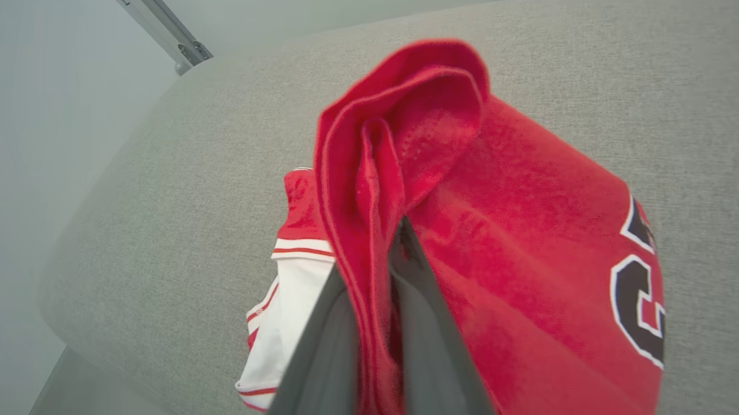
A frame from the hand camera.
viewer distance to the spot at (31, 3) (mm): 636
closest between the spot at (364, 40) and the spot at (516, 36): spot at (516, 36)
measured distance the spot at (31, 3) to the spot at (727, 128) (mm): 1129
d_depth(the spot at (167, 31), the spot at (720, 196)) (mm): 754
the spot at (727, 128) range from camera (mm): 197
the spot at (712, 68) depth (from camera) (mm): 220
